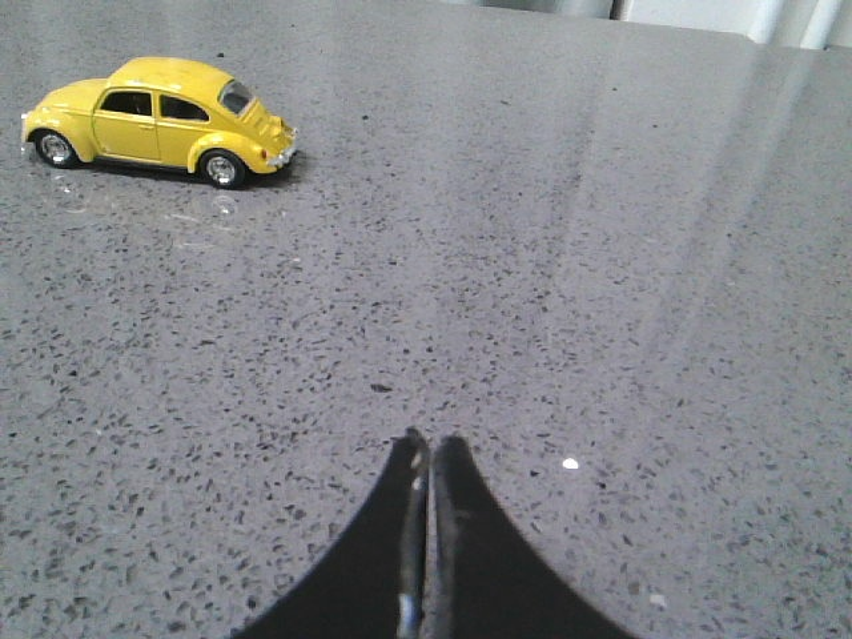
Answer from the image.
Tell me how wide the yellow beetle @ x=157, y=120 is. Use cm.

4.5 cm

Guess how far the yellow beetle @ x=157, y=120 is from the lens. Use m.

0.263 m

